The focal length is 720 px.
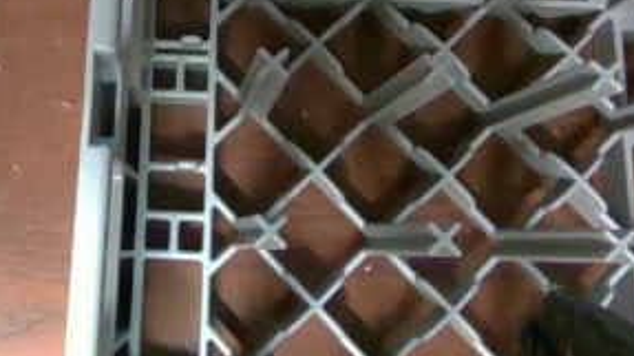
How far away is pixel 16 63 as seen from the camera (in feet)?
0.992

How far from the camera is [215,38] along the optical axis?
305mm

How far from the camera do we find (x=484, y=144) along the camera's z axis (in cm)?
33.4

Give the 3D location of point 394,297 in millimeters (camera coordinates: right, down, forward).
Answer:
(30, 49, 323)

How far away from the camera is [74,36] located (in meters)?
0.308

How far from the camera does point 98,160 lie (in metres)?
0.209

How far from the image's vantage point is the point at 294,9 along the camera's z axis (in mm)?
322

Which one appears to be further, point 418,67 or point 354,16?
point 354,16

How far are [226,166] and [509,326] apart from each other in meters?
0.135

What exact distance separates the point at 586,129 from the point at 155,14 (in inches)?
7.70

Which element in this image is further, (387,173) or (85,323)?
(387,173)

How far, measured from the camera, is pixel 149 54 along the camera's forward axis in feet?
0.967

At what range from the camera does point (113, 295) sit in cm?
23.7

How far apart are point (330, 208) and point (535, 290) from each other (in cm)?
9.1

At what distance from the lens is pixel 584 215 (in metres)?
0.335

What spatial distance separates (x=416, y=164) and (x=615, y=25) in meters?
0.105

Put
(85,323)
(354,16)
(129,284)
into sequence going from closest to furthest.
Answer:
(85,323), (129,284), (354,16)

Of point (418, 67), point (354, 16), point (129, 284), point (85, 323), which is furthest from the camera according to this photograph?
point (354, 16)

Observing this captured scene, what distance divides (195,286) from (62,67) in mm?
113

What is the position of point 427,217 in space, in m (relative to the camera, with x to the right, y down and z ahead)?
(0.044, 0.016, 0.325)

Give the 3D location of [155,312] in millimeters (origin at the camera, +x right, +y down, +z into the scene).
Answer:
(-68, 57, 302)

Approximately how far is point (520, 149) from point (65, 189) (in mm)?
196

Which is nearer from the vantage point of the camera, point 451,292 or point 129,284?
point 129,284
